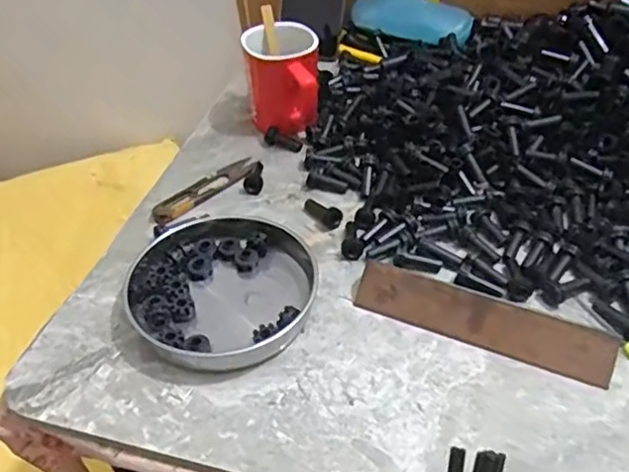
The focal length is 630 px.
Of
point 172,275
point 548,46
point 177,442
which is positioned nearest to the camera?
point 177,442

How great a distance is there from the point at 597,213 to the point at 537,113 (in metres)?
0.122

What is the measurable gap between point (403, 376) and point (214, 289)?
0.165m

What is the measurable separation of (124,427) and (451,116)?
0.411 meters

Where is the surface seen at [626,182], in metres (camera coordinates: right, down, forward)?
(0.274, -0.047, 0.558)

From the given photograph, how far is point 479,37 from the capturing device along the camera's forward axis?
727 millimetres

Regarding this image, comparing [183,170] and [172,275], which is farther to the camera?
[183,170]

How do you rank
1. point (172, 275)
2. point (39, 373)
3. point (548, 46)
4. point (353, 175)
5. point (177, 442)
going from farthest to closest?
point (548, 46) > point (353, 175) > point (172, 275) > point (39, 373) > point (177, 442)

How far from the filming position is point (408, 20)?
78.1 centimetres

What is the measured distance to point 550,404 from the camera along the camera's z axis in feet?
1.380

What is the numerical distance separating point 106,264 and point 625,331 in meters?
0.407

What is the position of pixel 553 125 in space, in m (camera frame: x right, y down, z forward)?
(0.227, -0.105, 0.603)

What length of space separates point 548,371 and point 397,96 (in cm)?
33.4

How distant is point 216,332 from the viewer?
0.471m

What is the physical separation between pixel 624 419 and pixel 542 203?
209 millimetres

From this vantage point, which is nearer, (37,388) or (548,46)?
(37,388)

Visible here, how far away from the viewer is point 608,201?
55.0 cm

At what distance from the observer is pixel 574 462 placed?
0.390 m

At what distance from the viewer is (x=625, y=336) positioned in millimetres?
449

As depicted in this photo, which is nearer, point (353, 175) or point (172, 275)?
point (172, 275)

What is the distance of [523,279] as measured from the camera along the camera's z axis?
0.498 metres

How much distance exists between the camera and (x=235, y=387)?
17.22 inches

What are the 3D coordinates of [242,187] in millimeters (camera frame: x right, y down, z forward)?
(-69, -46, 603)
